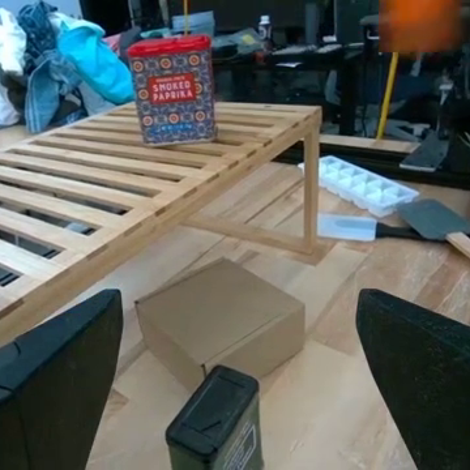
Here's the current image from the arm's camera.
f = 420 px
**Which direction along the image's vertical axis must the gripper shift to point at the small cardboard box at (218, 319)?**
down

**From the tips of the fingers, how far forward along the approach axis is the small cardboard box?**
about 216 millimetres

